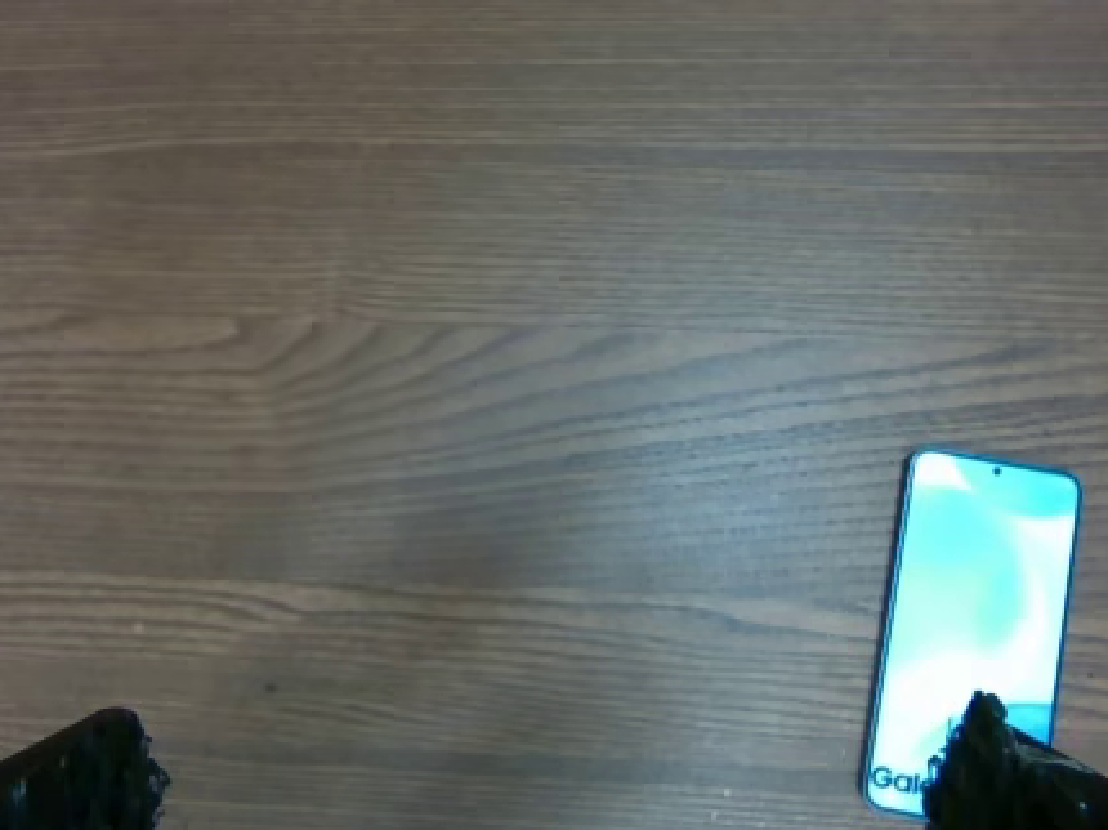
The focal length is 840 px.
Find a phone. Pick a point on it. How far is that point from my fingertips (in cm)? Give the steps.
Where the fingertips would meet: at (553, 762), depth ≈ 9.5 cm
Phone: at (990, 511), depth ≈ 36.5 cm
Forward = object depth - fingertip depth = 36.5 - 9.5 = 27.0 cm
Right of the fingertips ≈ 18.9 cm
Down from the fingertips ≈ -1.4 cm
Total distance = sqrt(forward^2 + right^2 + down^2) = sqrt(27.0^2 + 18.9^2 + (-1.4)^2) = 33.0 cm
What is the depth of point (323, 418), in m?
0.386
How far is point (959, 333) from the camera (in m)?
0.383
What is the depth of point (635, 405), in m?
0.383
